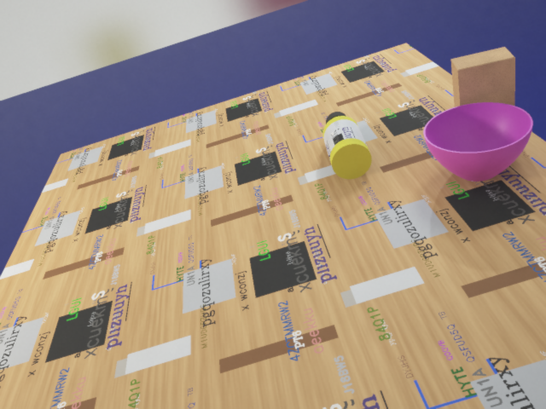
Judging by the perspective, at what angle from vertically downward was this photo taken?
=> 57°
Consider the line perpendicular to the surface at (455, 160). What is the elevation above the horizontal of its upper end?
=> 15°
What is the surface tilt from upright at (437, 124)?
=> 12°
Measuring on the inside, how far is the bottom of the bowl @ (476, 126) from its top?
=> 5cm
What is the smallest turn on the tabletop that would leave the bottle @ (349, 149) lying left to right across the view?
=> 87°
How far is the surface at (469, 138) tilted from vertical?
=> 35°
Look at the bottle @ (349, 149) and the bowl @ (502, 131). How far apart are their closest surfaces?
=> 7cm
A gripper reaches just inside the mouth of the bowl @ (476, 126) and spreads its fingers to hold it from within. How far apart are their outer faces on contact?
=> 10cm
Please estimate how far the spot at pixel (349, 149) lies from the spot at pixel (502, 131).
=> 17cm
